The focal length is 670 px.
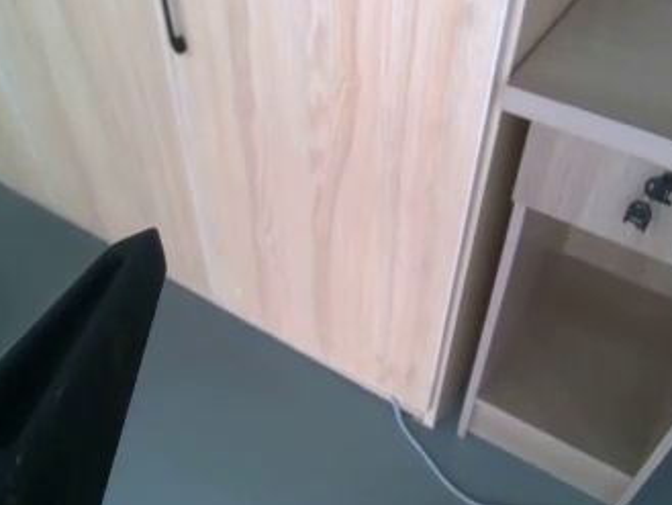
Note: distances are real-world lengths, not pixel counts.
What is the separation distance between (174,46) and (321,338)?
0.481 meters

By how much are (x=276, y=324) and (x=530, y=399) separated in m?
0.416

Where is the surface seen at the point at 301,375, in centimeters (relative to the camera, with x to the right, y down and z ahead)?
(-5.7, 21.2, 114.7)

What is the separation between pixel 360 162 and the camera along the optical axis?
2.548 ft

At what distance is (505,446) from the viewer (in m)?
1.048

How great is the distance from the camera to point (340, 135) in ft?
2.528

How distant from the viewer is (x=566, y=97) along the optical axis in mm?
608

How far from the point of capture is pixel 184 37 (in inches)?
32.06

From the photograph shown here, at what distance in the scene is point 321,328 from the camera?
1.035 m

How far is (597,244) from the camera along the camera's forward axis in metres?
1.123

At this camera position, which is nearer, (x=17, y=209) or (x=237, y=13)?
(x=237, y=13)

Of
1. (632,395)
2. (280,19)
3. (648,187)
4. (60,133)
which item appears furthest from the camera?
(60,133)

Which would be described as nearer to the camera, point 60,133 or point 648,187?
point 648,187

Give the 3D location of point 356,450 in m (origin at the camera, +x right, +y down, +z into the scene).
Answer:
(0.034, 0.318, 1.060)

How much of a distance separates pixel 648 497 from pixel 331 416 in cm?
50.8

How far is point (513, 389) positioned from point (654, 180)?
1.624 ft

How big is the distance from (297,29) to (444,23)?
171mm

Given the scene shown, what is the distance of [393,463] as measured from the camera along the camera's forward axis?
1.048 meters

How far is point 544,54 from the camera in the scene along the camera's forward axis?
25.77 inches

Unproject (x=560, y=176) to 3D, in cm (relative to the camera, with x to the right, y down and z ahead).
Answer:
(22.2, -7.3, 65.7)

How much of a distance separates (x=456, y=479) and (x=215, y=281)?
1.646ft

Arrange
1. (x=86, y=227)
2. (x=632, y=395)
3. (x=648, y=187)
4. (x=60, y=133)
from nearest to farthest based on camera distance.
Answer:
(x=648, y=187) → (x=632, y=395) → (x=60, y=133) → (x=86, y=227)

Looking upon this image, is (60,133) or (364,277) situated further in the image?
(60,133)
